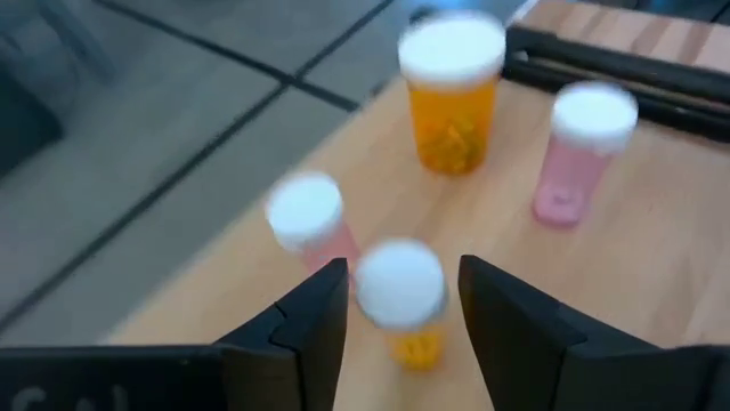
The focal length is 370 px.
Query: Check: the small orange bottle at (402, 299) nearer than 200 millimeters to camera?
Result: yes
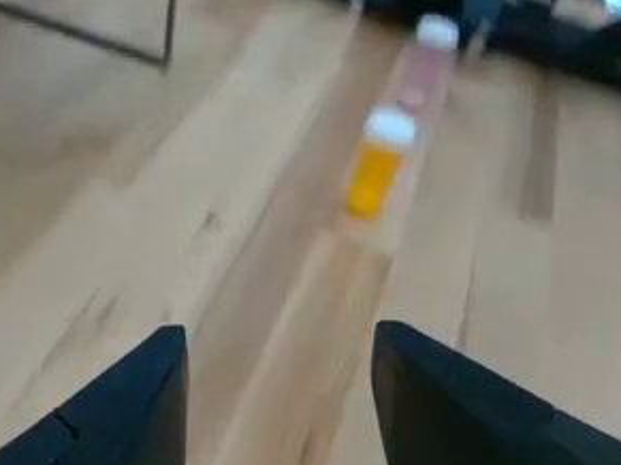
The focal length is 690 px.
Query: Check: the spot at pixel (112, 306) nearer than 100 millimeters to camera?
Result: no
